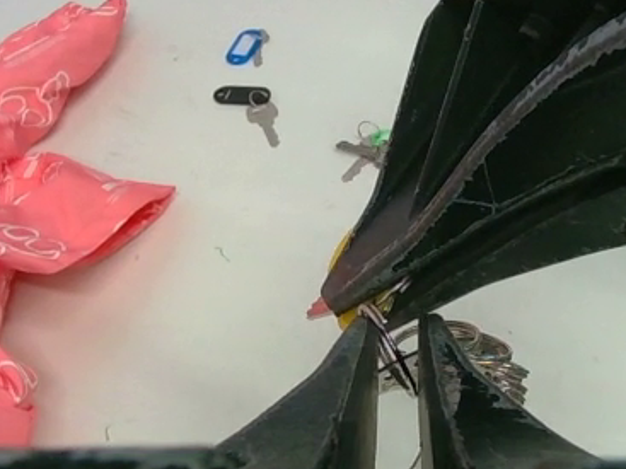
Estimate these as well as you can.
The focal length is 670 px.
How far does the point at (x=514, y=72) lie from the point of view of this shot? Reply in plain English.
The depth of the point at (x=514, y=72) is 5.3 inches.

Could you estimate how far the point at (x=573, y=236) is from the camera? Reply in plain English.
The distance between the camera and the point at (x=573, y=236) comes out to 4.7 inches.

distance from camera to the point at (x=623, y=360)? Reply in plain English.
The range from the camera to the point at (x=623, y=360) is 15.0 inches.

